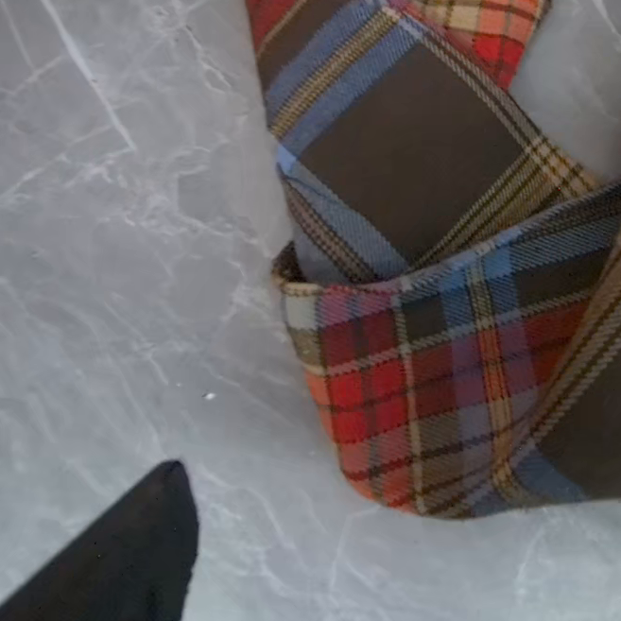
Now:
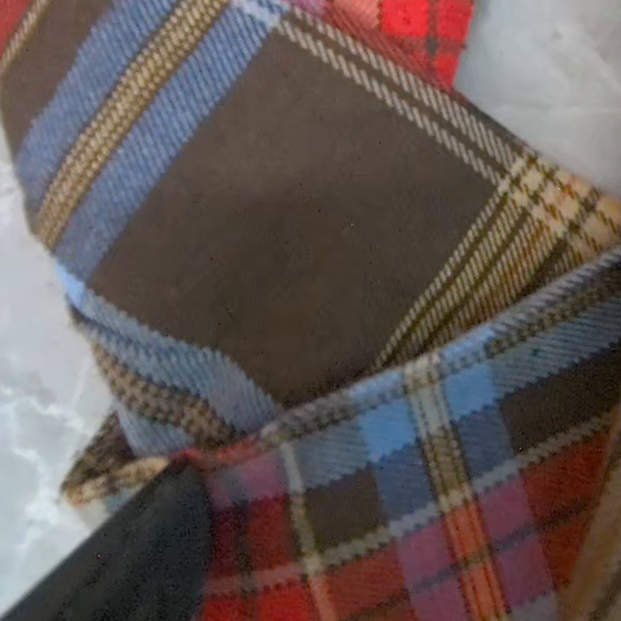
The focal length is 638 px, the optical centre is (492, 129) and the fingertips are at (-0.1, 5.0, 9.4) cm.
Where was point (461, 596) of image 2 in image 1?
[482, 382]
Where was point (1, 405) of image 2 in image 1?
[224, 233]
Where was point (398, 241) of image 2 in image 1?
[467, 170]
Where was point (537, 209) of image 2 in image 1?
[545, 167]
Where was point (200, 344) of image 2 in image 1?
[350, 206]
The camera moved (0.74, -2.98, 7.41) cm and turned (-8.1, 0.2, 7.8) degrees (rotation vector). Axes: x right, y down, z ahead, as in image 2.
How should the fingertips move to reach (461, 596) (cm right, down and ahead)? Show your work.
Match in image 1: (482, 382)
Lens distortion: small
Without the rotation = (482, 382) rotated by (8.1, -0.2, -7.8) degrees = (507, 282)
Shift in y = 282 - 596 = -314 px
Pixels from centre = 282 - 129 = 153 px
Depth = (focal length * move down - pixels from centre * move ahead) / shift = (638 * (-2.98) - 153 * 7.41) / (-314) = (-1901.24 - 1133.73) / (-314) = -3034.97 / (-314) = 9.7 cm
Right of the camera ~ -0.5 cm
Down from the camera ~ 6.6 cm
From the fingertips = (right, down, depth) - fingertips = (-0.5, 6.6, 9.7) - (-0.1, 5.0, 9.4) = (-0.4, 1.6, 0.3) cm
Would the fingertips close on that exact spot? maybe
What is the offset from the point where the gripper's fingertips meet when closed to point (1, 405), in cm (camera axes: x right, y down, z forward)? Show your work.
Match in image 1: (224, 233)
Lens distortion: small
Without the rotation = (224, 233) rotated by (8.1, -0.2, -7.8) degrees = (236, 177)
Shift in x = 236 - 1 = 235 px
Pixels from centre = 236 - 492 = -256 px
Depth = (focal length * move right - pixels from centre * move ahead) / shift = (638 * 0.74 - (-256) * 7.41) / 235 = (472.12 - (-1896.96)) / 235 = 2369.08 / 235 = 10.1 cm
Right of the camera ~ -7.8 cm
Down from the camera ~ 4.1 cm
From the fingertips = (right, down, depth) - fingertips = (-7.8, 4.1, 10.1) - (-0.1, 5.0, 9.4) = (-7.7, -0.9, 0.7) cm
Would the fingertips close on that exact spot? no
